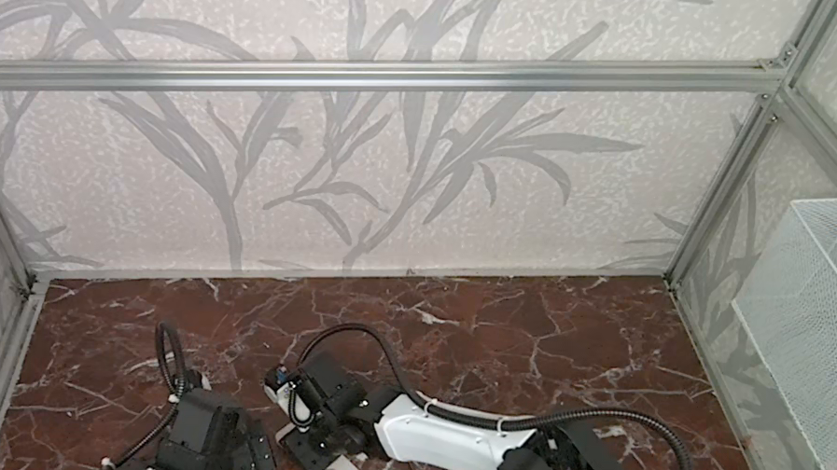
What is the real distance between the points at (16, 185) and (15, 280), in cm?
19.8
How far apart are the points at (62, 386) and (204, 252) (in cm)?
34.9
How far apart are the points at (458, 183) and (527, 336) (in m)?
0.28
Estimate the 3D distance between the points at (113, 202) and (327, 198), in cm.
36.6
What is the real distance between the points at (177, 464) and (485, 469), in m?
0.30
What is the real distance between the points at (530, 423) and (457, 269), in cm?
70.6
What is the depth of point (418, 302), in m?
1.22
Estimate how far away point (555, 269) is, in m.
1.30
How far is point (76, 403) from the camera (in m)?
1.08
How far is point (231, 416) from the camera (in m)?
0.72
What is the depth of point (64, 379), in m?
1.11
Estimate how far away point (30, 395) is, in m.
1.09
